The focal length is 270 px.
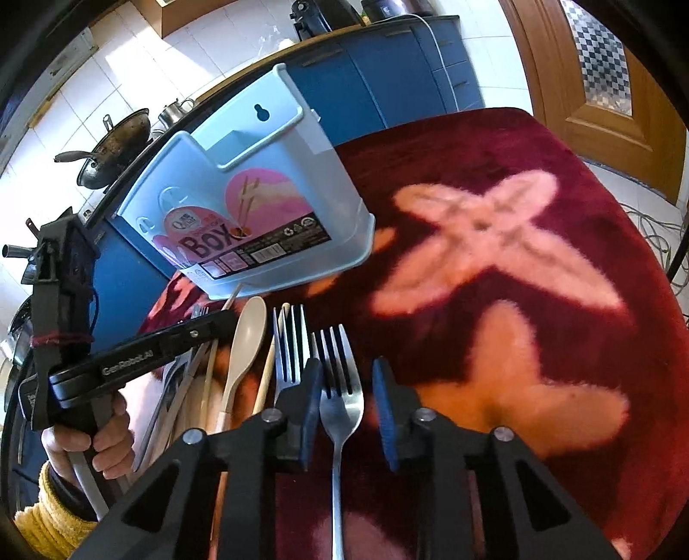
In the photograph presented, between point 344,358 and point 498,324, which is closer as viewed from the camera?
point 498,324

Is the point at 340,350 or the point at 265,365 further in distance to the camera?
the point at 265,365

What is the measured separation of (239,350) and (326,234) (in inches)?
3.72

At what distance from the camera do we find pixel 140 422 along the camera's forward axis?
0.183 metres

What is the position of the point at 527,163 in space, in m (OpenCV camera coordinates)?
(0.154, -0.115, 0.162)

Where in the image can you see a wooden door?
(603, 86)

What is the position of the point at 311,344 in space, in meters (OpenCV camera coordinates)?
(-0.017, 0.023, 0.135)

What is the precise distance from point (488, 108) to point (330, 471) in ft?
1.405

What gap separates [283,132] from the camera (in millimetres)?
115

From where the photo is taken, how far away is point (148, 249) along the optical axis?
543 millimetres

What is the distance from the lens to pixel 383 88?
69.7 centimetres

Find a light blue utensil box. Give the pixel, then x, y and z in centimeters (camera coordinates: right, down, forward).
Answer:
[267, 207], at (-4.8, -5.6, 15.0)

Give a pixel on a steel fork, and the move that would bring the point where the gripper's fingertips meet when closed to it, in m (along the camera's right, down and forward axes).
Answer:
(340, 388), offset (-0.003, 0.005, -0.012)

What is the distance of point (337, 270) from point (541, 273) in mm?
132

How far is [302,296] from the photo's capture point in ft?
0.605

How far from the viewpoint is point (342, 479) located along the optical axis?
9.4cm

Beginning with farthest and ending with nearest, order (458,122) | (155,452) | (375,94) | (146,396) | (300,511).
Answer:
(375,94) → (458,122) → (146,396) → (155,452) → (300,511)

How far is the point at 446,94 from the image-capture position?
84.1cm

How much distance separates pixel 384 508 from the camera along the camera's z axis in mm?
79

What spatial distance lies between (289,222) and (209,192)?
56 mm

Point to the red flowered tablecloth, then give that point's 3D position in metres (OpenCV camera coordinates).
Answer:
(517, 302), at (0.082, 0.001, 0.106)
